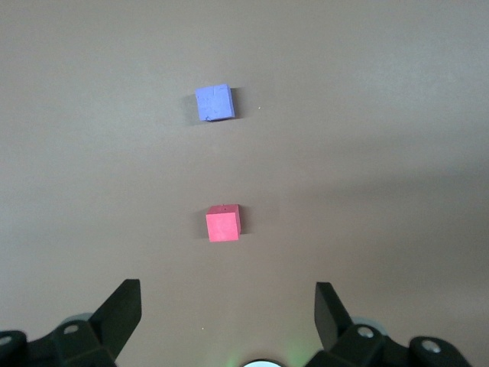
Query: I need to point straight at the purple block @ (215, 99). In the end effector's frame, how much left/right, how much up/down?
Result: Go 4.9 cm left and 18.8 cm up.
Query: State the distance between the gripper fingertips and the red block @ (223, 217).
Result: Looks like 42.9 cm.
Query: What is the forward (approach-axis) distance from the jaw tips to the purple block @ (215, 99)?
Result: Approximately 40.0 cm.
